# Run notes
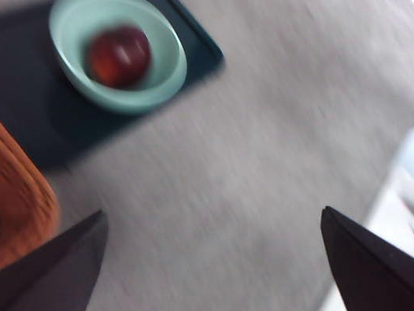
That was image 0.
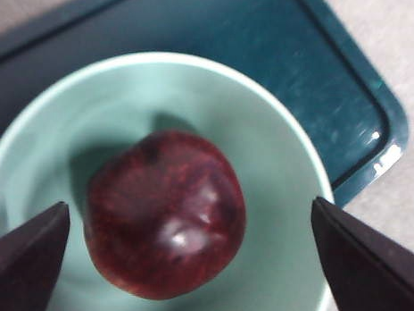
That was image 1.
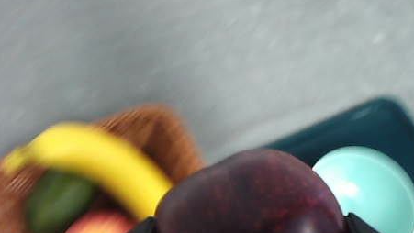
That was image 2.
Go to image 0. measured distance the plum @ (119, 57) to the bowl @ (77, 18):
6 cm
